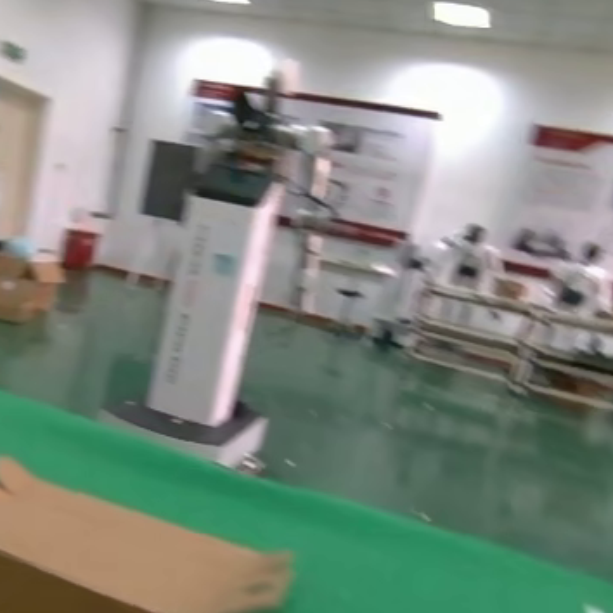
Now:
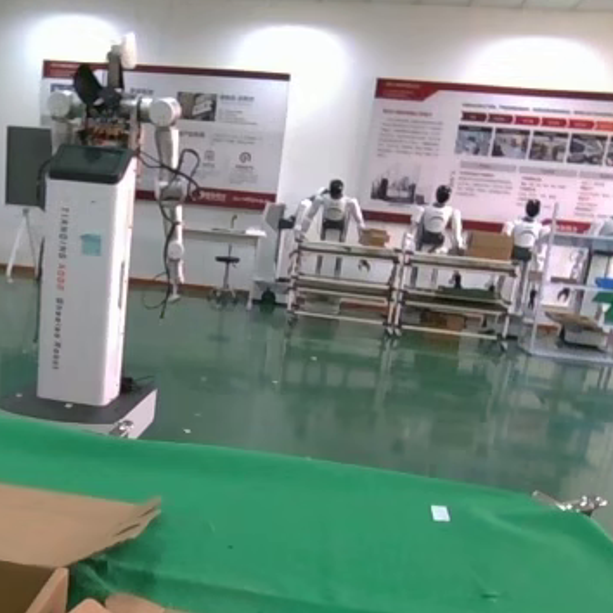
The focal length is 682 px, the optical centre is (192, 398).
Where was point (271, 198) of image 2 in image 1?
[403, 236]
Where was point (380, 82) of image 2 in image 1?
[538, 129]
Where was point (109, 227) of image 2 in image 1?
[244, 250]
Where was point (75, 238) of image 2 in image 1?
[209, 256]
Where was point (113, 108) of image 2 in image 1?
[262, 132]
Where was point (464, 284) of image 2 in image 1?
[604, 351]
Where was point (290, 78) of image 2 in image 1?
[441, 118]
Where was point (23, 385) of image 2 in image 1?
[134, 393]
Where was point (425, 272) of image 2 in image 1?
[561, 332]
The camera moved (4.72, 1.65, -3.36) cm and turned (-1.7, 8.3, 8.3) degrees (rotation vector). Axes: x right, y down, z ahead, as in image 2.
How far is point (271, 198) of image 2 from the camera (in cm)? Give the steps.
In image 1: (403, 236)
Lens distortion: small
Without the rotation = (403, 236) rotated by (1.7, -8.3, -8.3) degrees = (274, 199)
Disparity in x = 274 - 271 = 3 px, too small to triangulate
Depth ~ 649.3 cm
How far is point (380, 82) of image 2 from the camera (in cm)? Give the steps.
In image 1: (538, 129)
Lens distortion: small
Without the rotation = (538, 129) rotated by (1.7, -8.3, -8.3) degrees = (384, 83)
Disparity in x = 384 - 380 = 4 px, too small to triangulate
Depth ~ 615.8 cm
